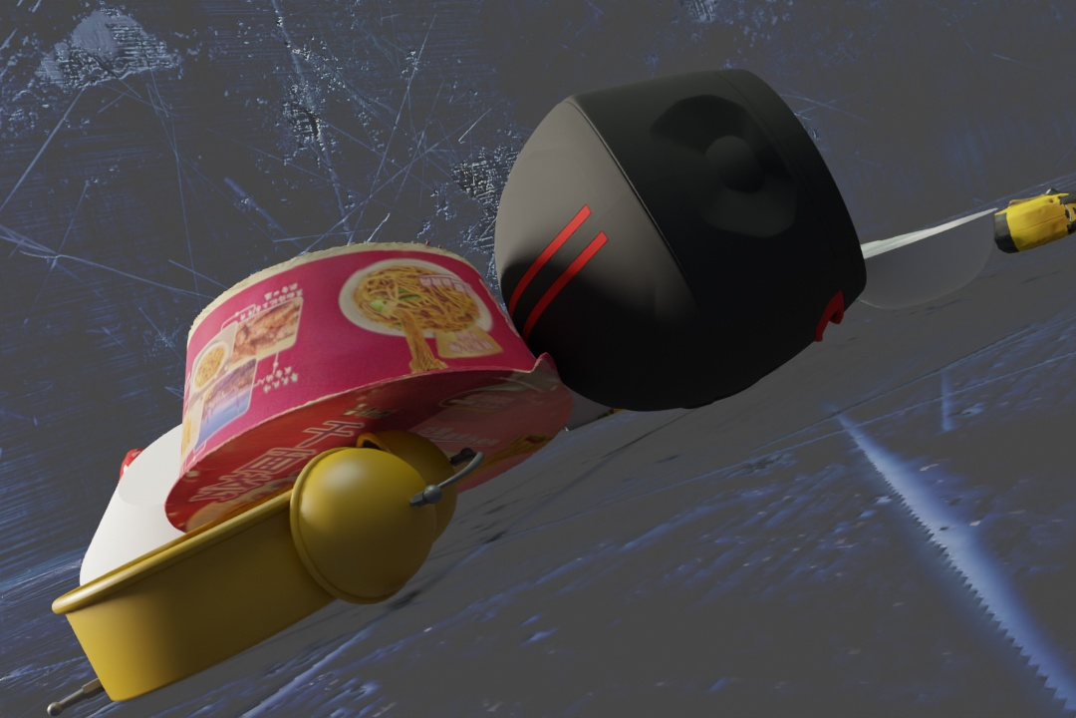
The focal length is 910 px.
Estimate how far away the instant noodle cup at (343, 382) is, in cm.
42.1
